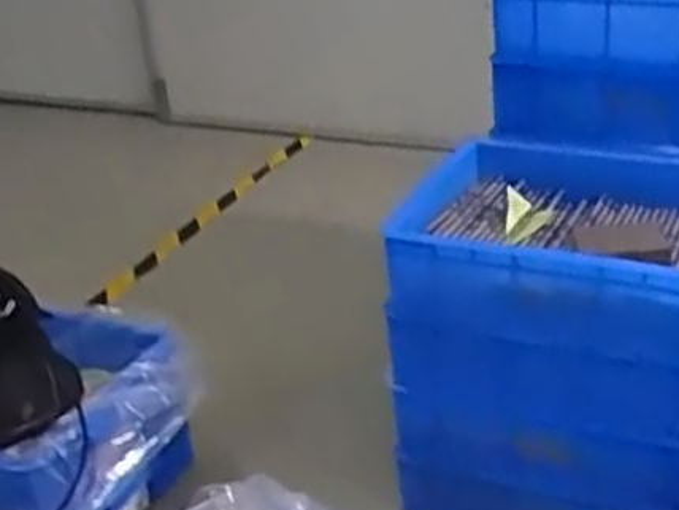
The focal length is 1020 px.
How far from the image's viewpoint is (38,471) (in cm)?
118.6

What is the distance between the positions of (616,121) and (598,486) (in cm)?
43.5

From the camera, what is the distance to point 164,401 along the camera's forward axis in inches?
51.37

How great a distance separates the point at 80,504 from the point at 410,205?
510 mm

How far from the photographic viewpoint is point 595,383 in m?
1.086

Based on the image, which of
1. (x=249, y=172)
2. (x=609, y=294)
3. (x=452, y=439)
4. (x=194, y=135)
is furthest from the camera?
(x=194, y=135)

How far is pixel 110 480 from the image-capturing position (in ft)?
4.038

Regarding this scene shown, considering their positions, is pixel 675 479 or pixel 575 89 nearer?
pixel 675 479

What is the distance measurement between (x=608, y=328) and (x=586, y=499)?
0.736 feet

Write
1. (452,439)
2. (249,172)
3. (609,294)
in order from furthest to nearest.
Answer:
(249,172) → (452,439) → (609,294)

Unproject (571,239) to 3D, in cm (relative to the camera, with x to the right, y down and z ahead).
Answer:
(25.4, -1.8, 110.6)

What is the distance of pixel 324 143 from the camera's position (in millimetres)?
2374

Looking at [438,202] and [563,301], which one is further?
[438,202]

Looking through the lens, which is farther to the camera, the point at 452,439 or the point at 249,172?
the point at 249,172

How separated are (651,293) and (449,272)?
21.4 centimetres

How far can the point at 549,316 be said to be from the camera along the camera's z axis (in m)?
1.080

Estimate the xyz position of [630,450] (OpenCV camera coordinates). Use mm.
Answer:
(320, 214, 1099)

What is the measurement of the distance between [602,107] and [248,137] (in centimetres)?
149.5

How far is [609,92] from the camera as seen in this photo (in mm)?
1200

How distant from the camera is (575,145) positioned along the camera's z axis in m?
1.257

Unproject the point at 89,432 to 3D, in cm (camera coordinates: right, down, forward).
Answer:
(-28.7, 20.5, 120.3)

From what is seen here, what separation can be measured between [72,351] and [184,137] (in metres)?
1.289

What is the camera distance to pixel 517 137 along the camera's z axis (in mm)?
1288
